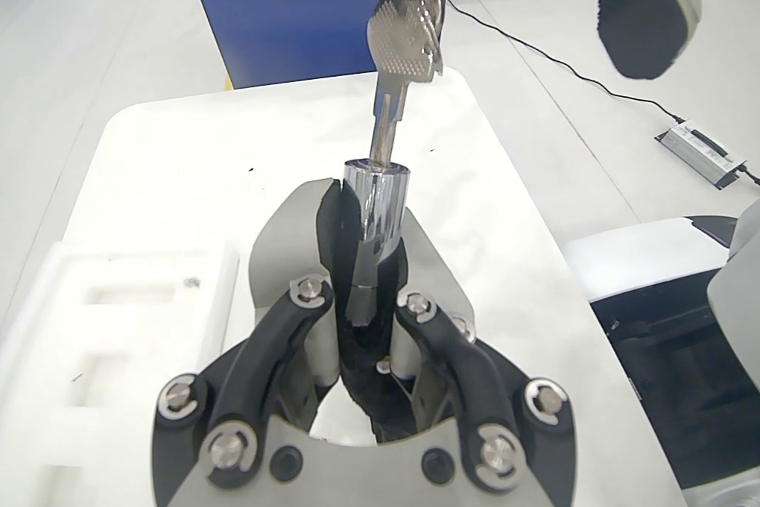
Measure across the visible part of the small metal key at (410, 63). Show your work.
Actual size ≈ 1.8 cm
Endpoints: (375, 63), (441, 63)
Apparent size = 441 − 375 = 66 px
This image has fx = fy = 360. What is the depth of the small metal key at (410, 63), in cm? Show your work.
Distance from the camera = focal length × actual size ÷ apparent size = 360 × 1.8 ÷ 66 = 9.8 cm
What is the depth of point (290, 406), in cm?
7.7
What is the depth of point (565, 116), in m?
1.439
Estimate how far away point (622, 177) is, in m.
1.250
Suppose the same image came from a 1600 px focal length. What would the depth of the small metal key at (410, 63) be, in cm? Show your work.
Distance from the camera = focal length × actual size ÷ apparent size = 1600 × 1.8 ÷ 66 = 43.6 cm
